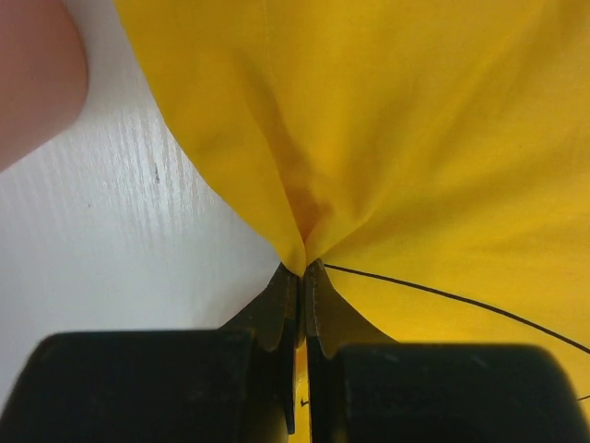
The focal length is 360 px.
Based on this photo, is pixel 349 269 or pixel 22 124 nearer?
pixel 22 124

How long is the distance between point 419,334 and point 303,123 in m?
0.108

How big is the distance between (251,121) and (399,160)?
5.2 cm

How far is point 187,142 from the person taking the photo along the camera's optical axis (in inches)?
4.94

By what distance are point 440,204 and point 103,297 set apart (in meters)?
0.150

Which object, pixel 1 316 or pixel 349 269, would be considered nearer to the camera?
pixel 349 269

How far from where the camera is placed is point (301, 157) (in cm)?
12.6

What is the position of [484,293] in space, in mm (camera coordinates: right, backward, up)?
(79, -153, -31)

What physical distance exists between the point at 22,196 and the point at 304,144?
112mm

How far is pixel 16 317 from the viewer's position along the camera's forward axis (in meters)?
0.173

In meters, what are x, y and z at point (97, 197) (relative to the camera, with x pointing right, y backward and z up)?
(-0.078, -0.138, 0.009)

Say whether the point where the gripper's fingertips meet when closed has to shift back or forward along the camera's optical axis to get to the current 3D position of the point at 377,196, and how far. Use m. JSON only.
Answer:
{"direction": "back", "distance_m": 0.019}

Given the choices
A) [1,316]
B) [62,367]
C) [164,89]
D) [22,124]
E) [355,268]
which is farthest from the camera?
[1,316]

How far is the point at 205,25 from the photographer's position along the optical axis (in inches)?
4.25

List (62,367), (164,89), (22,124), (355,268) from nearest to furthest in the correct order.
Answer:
(62,367) → (22,124) → (164,89) → (355,268)

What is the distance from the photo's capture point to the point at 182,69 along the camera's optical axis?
11.5 cm

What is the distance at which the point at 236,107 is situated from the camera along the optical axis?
11.9 centimetres

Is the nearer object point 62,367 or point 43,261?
point 62,367

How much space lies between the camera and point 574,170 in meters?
0.124

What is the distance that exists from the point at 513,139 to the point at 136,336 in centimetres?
12.9

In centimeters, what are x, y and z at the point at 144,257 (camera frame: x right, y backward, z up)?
(-6.5, -15.1, -1.5)

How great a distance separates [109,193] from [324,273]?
0.087 m

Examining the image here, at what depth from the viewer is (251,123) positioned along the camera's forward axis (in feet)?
0.399

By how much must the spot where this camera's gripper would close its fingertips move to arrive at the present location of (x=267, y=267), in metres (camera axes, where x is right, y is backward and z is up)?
(-0.014, 0.000, 0.000)

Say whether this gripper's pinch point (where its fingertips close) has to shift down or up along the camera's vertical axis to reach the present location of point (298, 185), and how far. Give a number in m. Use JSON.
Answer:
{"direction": "up", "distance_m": 0.033}

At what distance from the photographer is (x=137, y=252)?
0.150m

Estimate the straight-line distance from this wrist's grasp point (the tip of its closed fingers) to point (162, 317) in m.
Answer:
0.072
